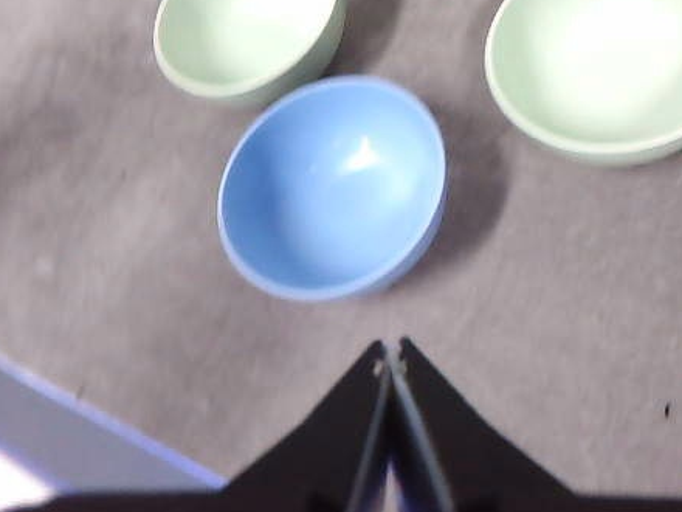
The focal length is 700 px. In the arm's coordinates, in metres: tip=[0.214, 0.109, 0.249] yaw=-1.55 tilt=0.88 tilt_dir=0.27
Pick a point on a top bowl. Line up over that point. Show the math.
Top bowl: at (625, 45)
Where the gripper would land: (529, 498)
Error right in the image ≈ 0.079 m
Error up in the image ≈ 0.246 m
Image right, in the arm's axes = (cos(yaw), sin(yaw)) = (cos(-1.55), sin(-1.55)) = (0.021, -1.000)
Image up, in the arm's axes = (-sin(yaw), cos(yaw)) = (1.000, 0.021)
Move = error right × image right + error up × image up = 0.079 × (0.021, -1.000) + 0.246 × (1.000, 0.021) = (0.248, -0.074) m
Goal = tip + move = (0.214, 0.109) + (0.248, -0.074) = (0.462, 0.035) m
Distance to move = √(0.248² + (-0.074)²) = 0.259 m
Lined up already (within 0.02 m)? 0.259 ≥ 0.02, so no
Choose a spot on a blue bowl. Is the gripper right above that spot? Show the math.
Blue bowl: at (334, 182)
Where the gripper would land: (529, 498)
Error right in the image ≈ -0.108 m
Error up in the image ≈ 0.191 m
Image right, in the arm's axes = (cos(yaw), sin(yaw)) = (cos(-1.55), sin(-1.55)) = (0.021, -1.000)
Image up, in the arm's axes = (-sin(yaw), cos(yaw)) = (1.000, 0.021)
Move = error right × image right + error up × image up = -0.108 × (0.021, -1.000) + 0.191 × (1.000, 0.021) = (0.189, 0.112) m
Goal = tip + move = (0.214, 0.109) + (0.189, 0.112) = (0.403, 0.221) m
Distance to move = √(0.189² + 0.112²) = 0.220 m
Lined up (within 0.02 m)? 0.220 ≥ 0.02, so no
